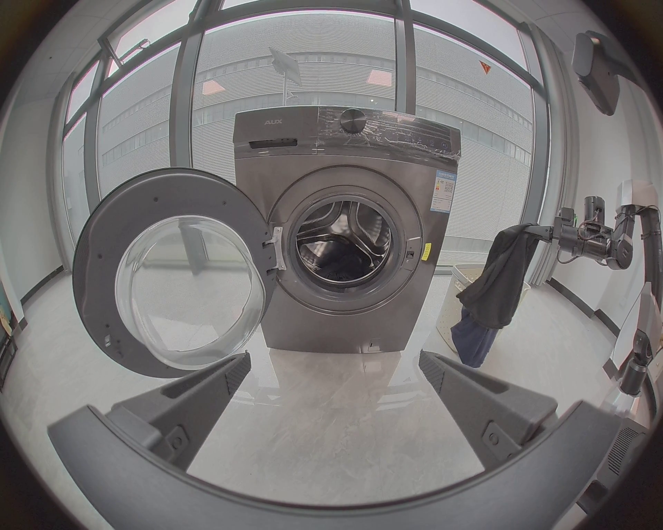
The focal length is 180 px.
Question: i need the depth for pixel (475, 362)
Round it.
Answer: 54 cm

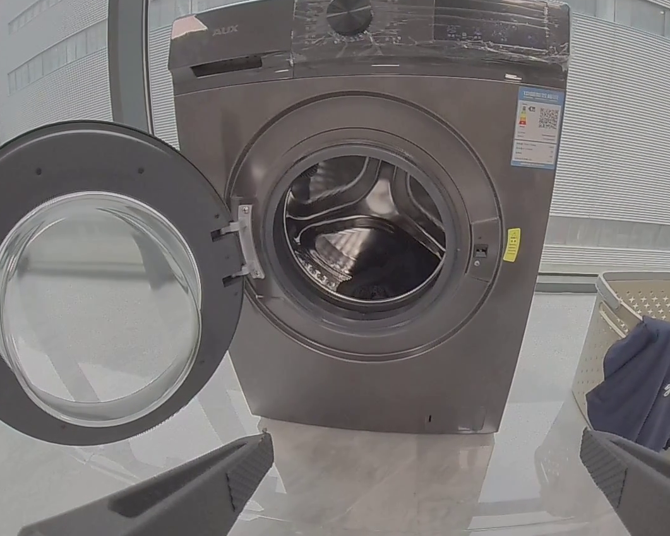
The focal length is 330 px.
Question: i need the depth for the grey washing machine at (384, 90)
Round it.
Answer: 41 cm

